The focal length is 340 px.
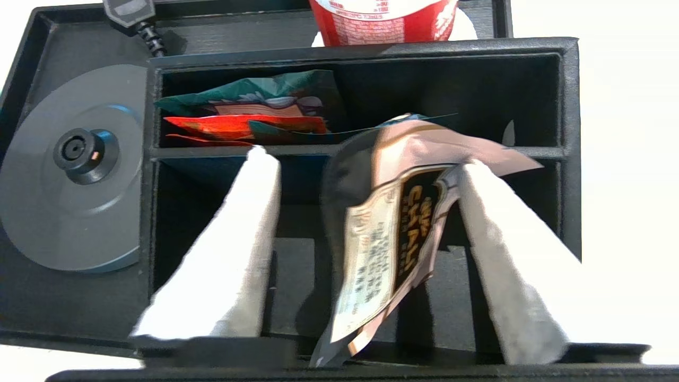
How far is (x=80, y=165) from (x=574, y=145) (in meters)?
0.261

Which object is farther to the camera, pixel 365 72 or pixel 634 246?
pixel 634 246

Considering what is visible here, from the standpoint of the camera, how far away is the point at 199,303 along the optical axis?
73mm

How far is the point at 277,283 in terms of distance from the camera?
0.673ft

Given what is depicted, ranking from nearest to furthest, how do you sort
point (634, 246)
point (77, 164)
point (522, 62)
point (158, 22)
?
point (522, 62)
point (634, 246)
point (77, 164)
point (158, 22)

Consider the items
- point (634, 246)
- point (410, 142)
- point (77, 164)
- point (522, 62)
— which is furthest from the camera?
point (77, 164)

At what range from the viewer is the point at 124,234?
0.205 meters

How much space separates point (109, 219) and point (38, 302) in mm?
76

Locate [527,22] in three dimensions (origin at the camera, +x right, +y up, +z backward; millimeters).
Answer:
(122, 113, -225)

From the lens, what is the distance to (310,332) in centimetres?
19.6

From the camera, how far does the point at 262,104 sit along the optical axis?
148 millimetres

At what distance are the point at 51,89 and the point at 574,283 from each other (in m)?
0.355

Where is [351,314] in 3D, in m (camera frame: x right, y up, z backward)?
(0.003, -0.038, -0.109)

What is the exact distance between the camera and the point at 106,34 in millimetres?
274

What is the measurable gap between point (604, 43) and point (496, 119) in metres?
0.113

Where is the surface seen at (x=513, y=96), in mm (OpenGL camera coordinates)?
(76, 43, -153)

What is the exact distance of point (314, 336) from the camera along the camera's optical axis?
7.65 inches

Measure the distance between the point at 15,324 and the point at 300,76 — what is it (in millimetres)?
246

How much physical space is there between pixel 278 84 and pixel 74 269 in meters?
0.175

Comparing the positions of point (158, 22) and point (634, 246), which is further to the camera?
point (158, 22)

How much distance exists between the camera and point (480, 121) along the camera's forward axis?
0.172m

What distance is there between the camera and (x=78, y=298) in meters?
0.215
